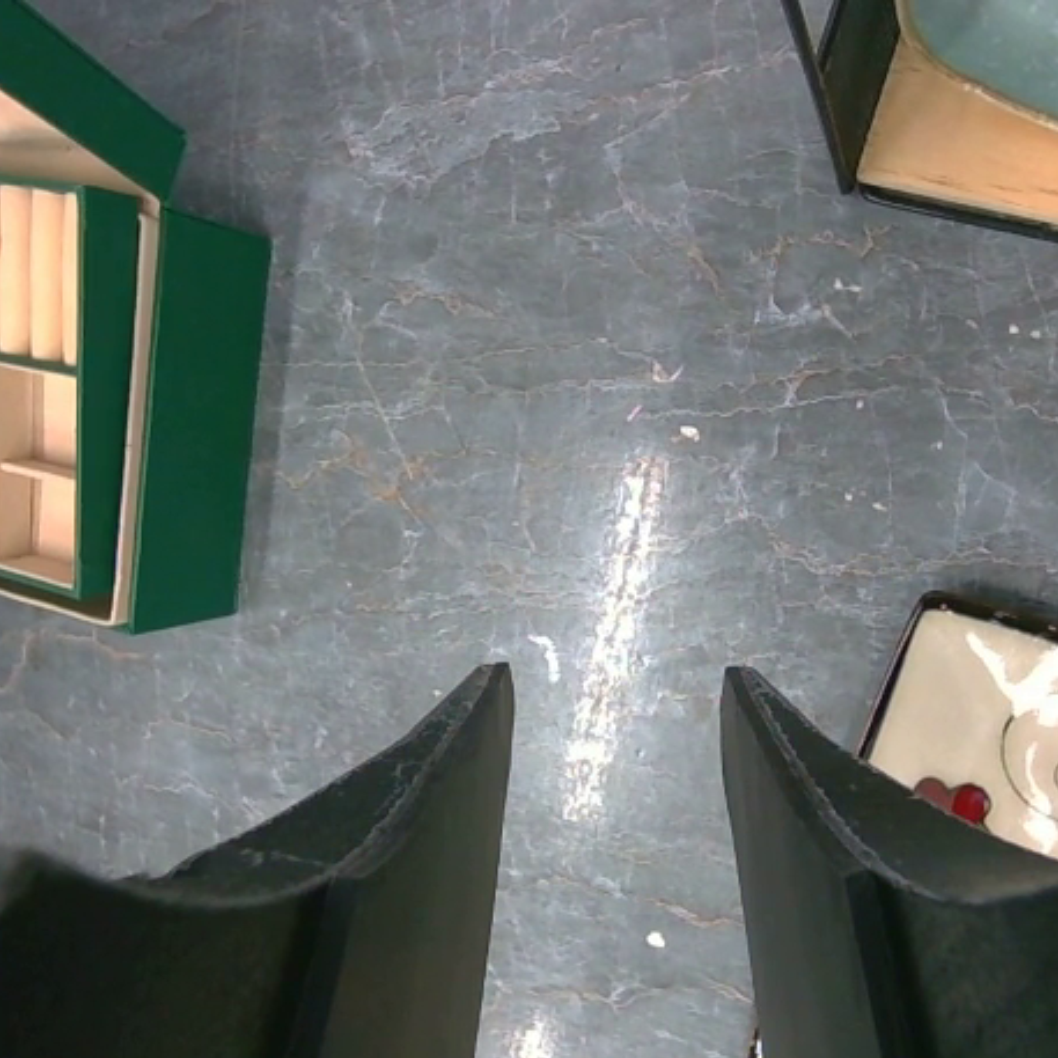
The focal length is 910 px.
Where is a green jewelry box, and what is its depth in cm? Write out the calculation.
Location: (79, 318)
Endpoints: (79, 49), (79, 616)
Size in pixels = 616 - 49 = 567 px
Real size ≈ 21.3 cm
Distance from the camera = focal length * real size / size in pixels = 910 * 21.3 / 567 = 34.2 cm
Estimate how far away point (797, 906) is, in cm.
8.4
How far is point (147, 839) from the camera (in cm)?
45.6
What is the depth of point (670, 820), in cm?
36.0
